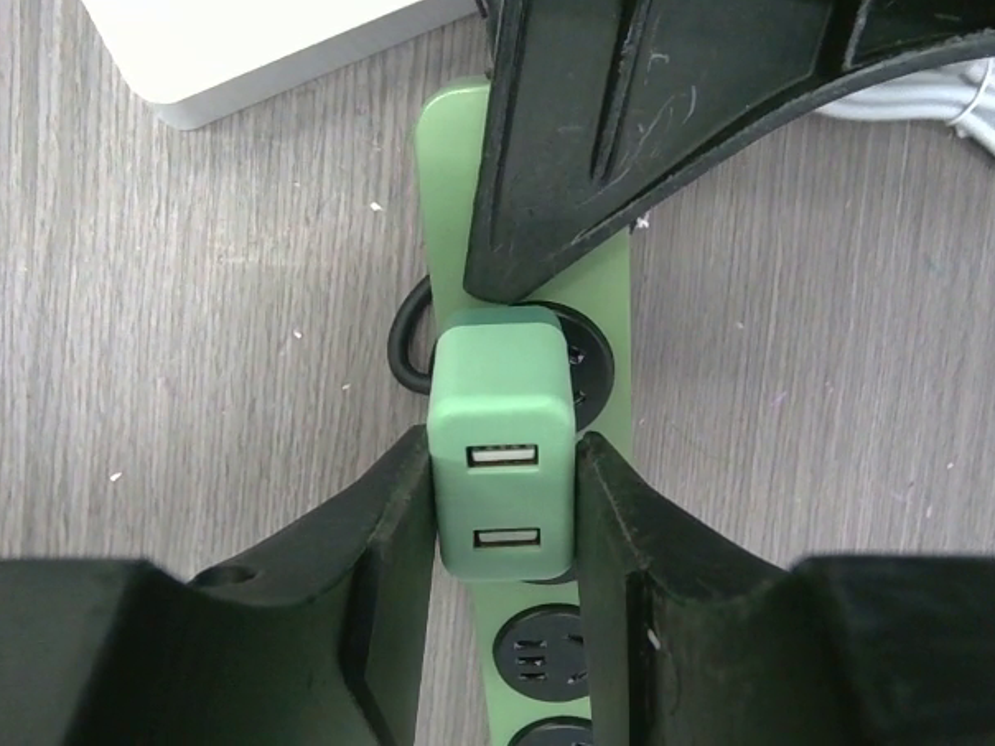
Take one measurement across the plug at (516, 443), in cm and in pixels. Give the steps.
Physical size ≈ 2.5 cm
Edges: (429, 443), (574, 443)
Size in the image = 574 - 429 = 145 px
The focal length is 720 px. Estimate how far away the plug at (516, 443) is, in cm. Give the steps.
Depth = focal length × physical size / size in the image = 720 × 2.5 / 145 = 12.4 cm
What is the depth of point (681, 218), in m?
0.262
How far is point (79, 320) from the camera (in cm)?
21.8
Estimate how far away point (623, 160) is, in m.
0.140
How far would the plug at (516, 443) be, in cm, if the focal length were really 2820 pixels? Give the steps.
Depth = focal length × physical size / size in the image = 2820 × 2.5 / 145 = 48.6 cm
